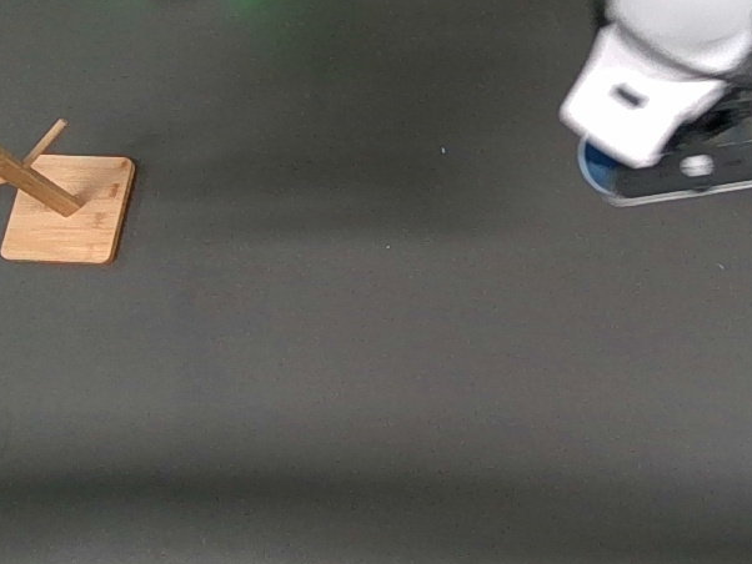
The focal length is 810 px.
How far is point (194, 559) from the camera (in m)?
0.976
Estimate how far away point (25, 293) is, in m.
1.104
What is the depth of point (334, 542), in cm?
98.0
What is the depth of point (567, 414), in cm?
101.9
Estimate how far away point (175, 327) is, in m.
1.072
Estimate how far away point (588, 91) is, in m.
0.515
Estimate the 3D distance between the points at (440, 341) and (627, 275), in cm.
26.2
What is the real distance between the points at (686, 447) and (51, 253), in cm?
87.6
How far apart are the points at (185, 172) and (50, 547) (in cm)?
50.4
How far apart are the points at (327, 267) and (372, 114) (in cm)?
23.5
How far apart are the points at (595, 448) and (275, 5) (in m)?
0.803
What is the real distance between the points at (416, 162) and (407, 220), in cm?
8.7
